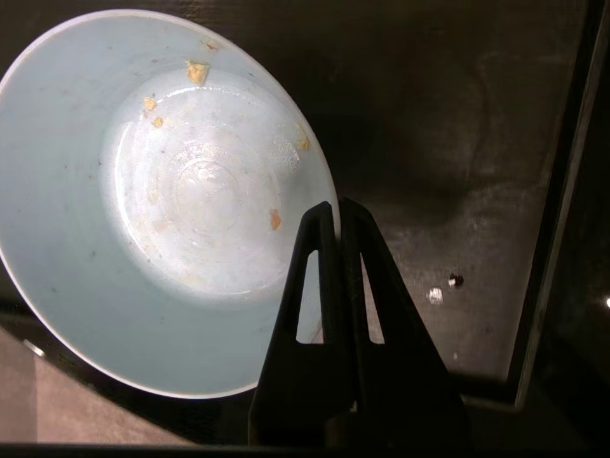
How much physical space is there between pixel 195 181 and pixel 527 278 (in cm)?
15.7

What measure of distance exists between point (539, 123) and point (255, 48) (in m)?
0.130

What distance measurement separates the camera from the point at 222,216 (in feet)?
0.599

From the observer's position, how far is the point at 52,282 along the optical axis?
6.33 inches

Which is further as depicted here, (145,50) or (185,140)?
(185,140)

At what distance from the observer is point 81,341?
0.157 m

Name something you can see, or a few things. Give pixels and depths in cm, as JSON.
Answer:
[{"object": "dish", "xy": [148, 223], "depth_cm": 18.8}, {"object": "tray", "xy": [466, 191], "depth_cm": 18.5}]

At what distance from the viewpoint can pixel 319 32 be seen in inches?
7.26

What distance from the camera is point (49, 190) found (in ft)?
0.534

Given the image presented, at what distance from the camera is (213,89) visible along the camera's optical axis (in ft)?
0.548

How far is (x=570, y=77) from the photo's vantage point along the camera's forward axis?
167 mm

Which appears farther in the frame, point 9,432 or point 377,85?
point 9,432

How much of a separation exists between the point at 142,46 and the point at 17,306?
0.690 feet

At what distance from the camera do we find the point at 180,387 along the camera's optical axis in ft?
0.493

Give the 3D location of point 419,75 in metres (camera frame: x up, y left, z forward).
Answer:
(0.067, -0.050, 0.179)

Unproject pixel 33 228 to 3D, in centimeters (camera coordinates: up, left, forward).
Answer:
(0.0, 10.6, 15.8)

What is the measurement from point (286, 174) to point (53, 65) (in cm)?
9.0
